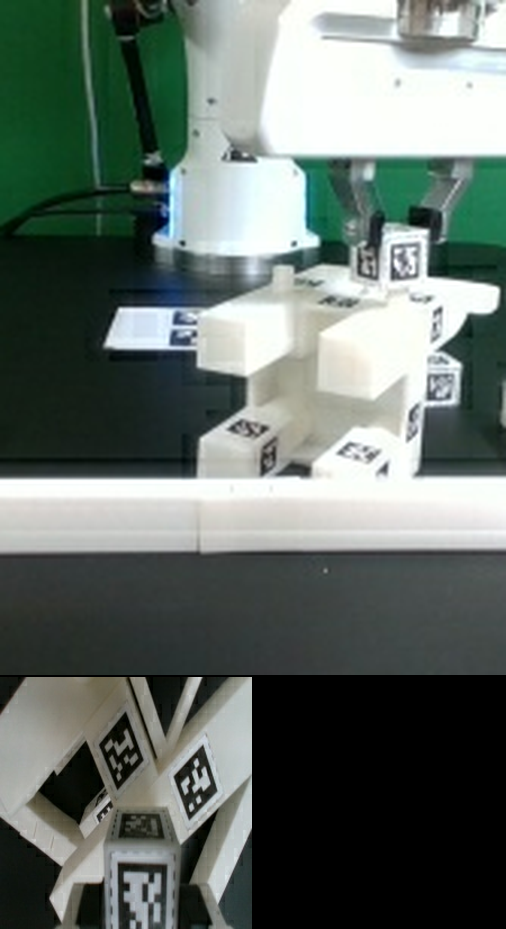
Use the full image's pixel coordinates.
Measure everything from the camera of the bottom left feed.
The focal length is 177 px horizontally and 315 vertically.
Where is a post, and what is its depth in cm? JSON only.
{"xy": [141, 863], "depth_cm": 7.0}
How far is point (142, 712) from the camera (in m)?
0.111
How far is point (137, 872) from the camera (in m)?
0.071
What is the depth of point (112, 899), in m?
0.073
